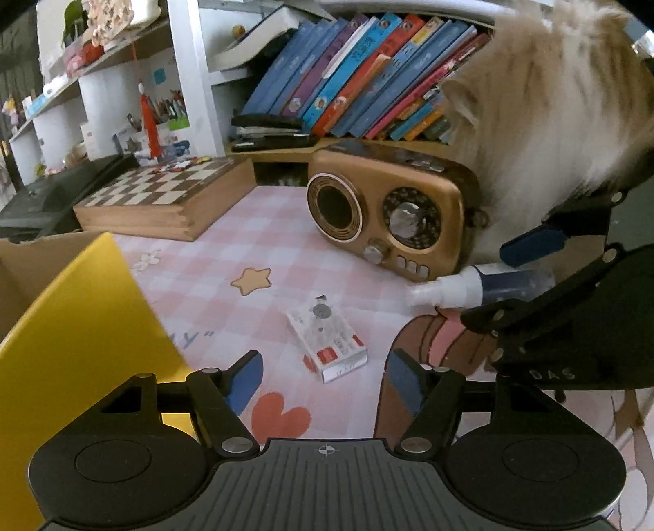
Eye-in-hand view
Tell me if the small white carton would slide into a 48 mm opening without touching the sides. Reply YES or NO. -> YES
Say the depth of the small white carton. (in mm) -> 179 mm
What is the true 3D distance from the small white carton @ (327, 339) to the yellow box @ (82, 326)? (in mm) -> 132 mm
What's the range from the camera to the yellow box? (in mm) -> 80 mm
